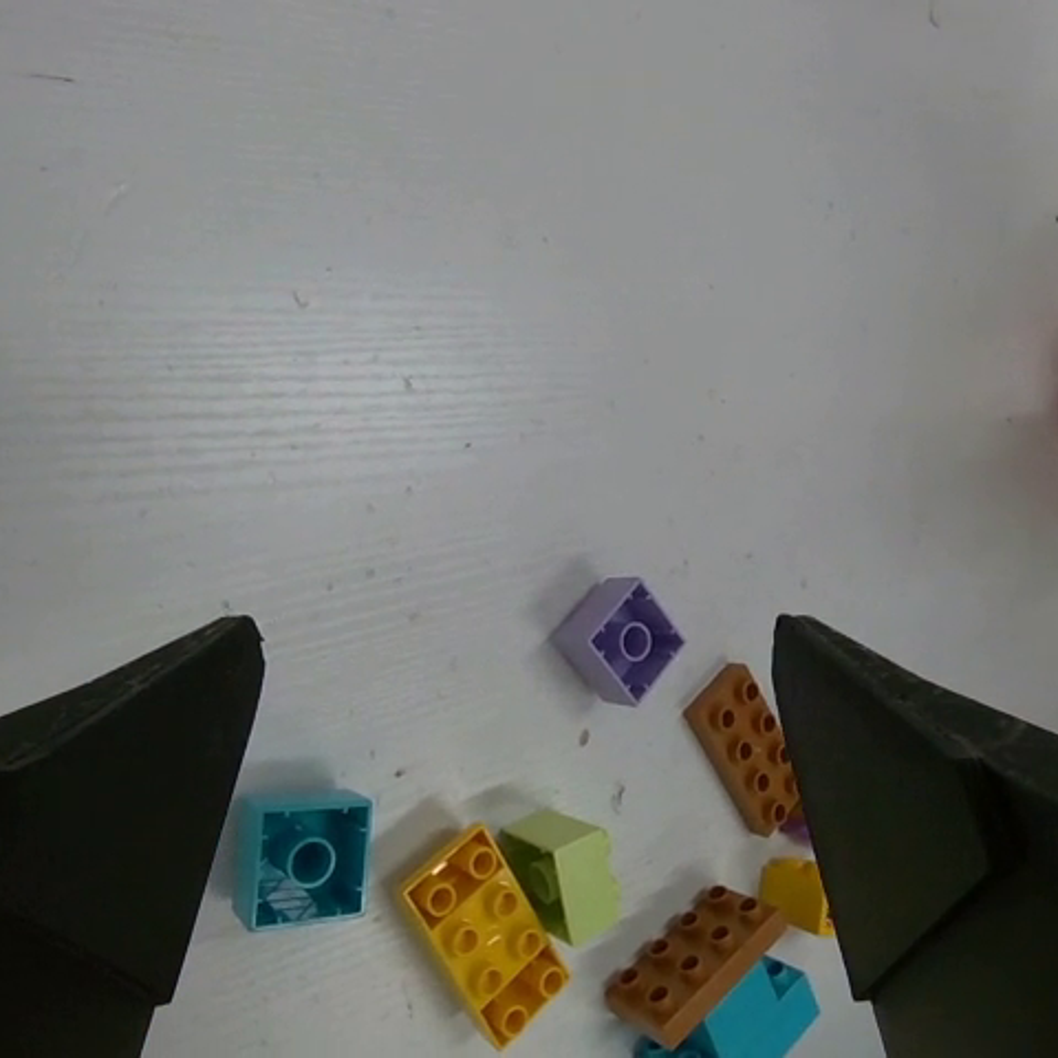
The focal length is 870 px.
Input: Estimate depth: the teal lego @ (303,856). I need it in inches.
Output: 9.1in.
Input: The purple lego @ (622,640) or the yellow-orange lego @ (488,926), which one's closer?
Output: The yellow-orange lego.
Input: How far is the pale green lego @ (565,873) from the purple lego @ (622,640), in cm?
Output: 8.0cm.
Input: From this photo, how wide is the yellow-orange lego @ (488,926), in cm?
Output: 3.3cm.
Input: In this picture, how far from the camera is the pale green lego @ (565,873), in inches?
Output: 10.3in.
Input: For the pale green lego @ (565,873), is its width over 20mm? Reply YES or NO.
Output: YES.
